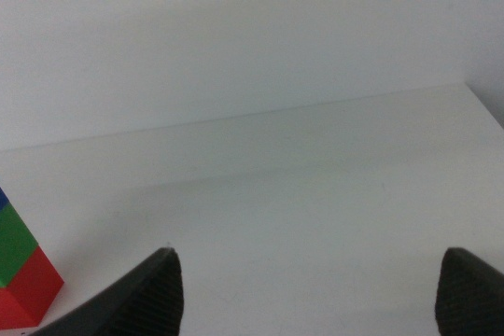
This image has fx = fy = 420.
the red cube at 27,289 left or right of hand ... left
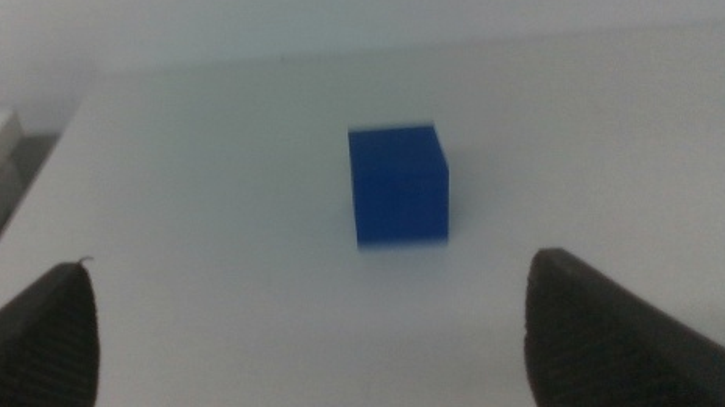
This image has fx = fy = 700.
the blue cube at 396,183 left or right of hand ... right
